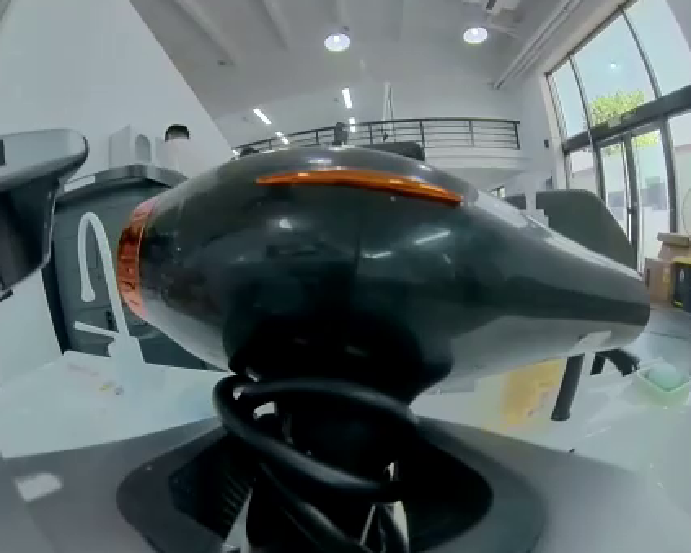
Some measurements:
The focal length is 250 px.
<question>Point to the hair dryer. Answer in JSON.</question>
<answer>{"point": [374, 268]}</answer>
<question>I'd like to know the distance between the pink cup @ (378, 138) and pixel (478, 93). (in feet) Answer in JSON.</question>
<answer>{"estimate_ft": null}</answer>
